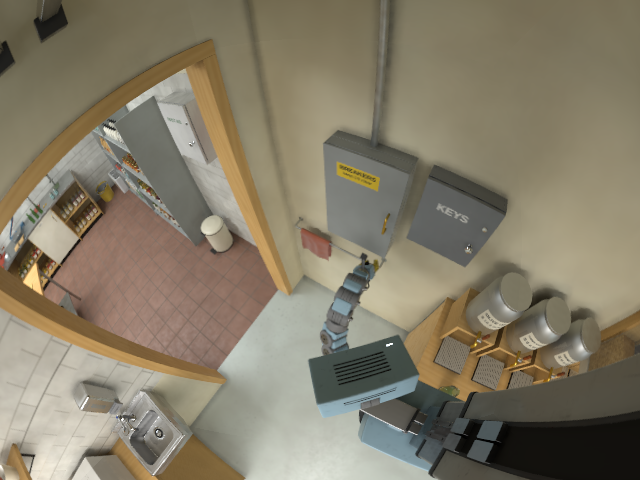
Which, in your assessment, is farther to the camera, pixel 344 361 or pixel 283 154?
pixel 283 154

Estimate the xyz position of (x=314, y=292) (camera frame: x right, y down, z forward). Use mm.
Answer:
(-52, 498, 2401)

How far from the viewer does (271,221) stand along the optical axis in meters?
1.575

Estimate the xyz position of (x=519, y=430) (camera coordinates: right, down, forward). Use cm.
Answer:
(20.6, 19.7, 15.4)

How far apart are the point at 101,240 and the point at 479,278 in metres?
4.530

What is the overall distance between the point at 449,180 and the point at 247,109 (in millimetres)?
857

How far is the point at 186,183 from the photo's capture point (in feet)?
7.443

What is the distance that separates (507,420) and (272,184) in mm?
1413

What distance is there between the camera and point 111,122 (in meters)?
1.820

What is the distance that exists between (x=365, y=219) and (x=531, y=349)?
1.029 m

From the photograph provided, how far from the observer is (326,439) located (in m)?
1.648

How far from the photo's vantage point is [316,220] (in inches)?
62.96

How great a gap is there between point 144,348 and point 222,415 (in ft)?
3.733

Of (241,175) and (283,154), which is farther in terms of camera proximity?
(283,154)

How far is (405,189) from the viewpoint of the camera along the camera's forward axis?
859 mm

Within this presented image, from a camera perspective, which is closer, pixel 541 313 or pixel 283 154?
pixel 541 313

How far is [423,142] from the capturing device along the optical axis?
0.791m

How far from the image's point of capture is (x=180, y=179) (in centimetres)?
218.1

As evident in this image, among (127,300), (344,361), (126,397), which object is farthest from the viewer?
(127,300)

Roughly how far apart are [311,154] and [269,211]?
48.8 centimetres

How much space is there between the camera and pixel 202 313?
7.592ft

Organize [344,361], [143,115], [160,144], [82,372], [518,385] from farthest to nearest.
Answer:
1. [160,144]
2. [143,115]
3. [518,385]
4. [82,372]
5. [344,361]

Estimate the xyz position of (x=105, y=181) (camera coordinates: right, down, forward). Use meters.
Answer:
(-3.795, -1.035, 3.350)
